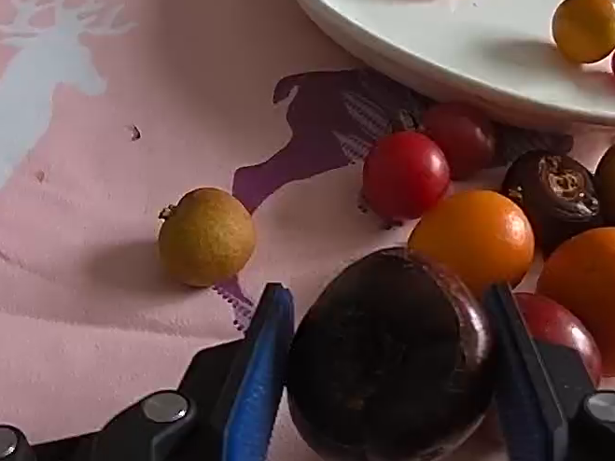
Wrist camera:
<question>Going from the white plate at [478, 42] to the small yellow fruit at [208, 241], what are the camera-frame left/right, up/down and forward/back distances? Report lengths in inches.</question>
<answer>3.8 inches to the left; 3.3 inches down; 5.3 inches back</answer>
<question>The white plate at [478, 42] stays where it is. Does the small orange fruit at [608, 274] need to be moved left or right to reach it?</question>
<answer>left</answer>
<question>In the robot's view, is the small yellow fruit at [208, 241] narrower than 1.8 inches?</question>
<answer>yes</answer>
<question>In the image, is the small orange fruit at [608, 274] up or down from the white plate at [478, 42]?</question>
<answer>down</answer>
